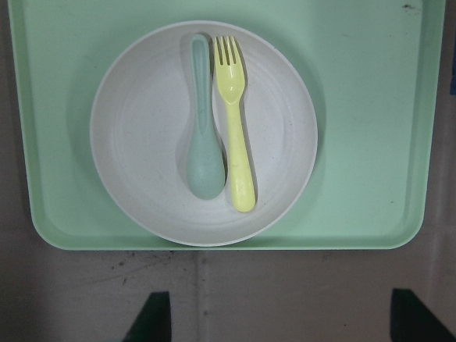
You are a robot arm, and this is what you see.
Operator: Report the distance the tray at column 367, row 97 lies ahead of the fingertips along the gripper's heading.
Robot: Approx. 19.1 cm.
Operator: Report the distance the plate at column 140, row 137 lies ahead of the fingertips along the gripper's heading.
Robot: Approx. 18.0 cm.
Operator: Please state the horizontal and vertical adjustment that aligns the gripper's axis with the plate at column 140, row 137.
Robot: The gripper should go 11.6 cm to the left and 6.9 cm up.
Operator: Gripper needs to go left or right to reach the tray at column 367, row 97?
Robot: Pretty sure it's right.
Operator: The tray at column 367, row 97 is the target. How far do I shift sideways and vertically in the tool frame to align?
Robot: The in-plane displacement from the gripper axis to the tray at column 367, row 97 amounts to 9.4 cm to the right and 10.6 cm up.
